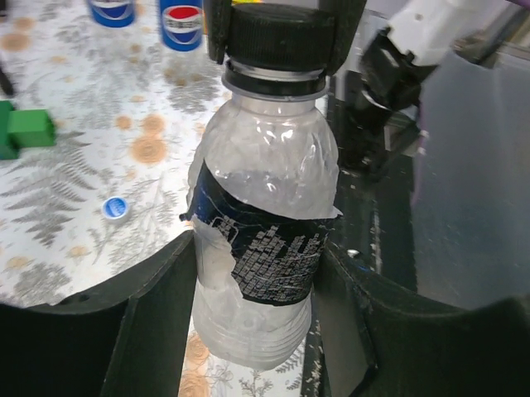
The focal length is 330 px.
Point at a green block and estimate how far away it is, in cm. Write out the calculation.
Position in the image: (30, 127)
Edge pixels: (30, 110), (31, 147)
Size in pixels = √((31 - 30)² + (147 - 110)²) = 37 px
True size ≈ 4.3 cm
Depth = focal length × true size / size in pixels = 330 × 4.3 / 37 = 38.4 cm
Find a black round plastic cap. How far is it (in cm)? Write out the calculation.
Position in the image: (271, 36)
Edge pixels: (229, 32), (332, 43)
Size in pixels = √((332 - 229)² + (43 - 32)²) = 104 px
True size ≈ 2.7 cm
Depth = focal length × true size / size in pixels = 330 × 2.7 / 104 = 8.6 cm
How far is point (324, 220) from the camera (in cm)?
10.8
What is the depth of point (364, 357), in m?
0.075
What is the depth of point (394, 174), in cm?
48.9
